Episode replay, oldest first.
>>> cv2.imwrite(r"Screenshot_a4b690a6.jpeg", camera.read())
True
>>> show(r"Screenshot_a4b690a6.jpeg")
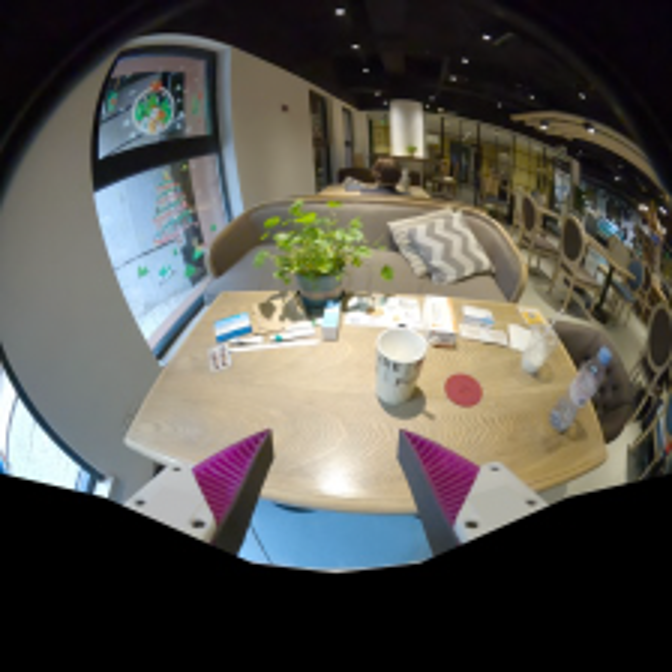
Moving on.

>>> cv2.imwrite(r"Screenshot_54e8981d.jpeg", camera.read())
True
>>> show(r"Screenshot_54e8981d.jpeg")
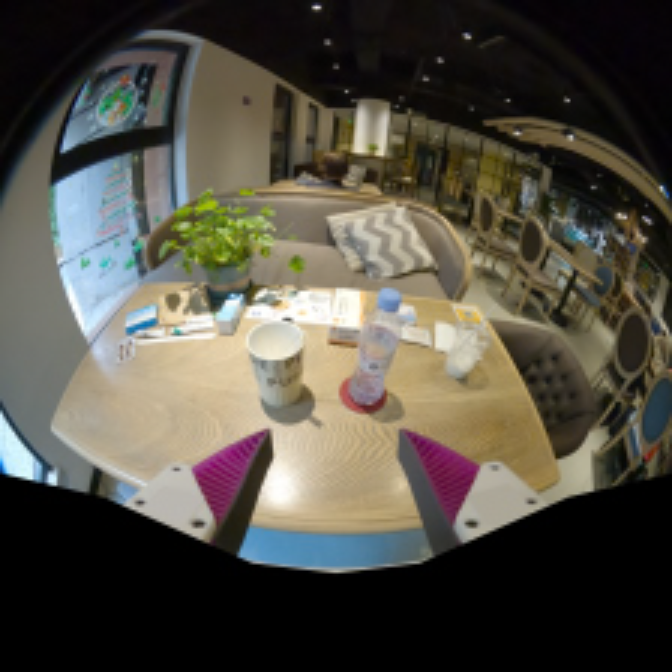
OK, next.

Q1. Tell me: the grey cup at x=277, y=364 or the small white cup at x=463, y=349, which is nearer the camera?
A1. the grey cup

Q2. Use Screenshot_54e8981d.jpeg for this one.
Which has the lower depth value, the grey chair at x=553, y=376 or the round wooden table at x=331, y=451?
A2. the round wooden table

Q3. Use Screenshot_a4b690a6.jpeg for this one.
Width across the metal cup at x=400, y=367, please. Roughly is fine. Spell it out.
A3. eight centimetres

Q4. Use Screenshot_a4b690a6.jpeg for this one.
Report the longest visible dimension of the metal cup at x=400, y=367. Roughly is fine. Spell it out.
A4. fifteen centimetres

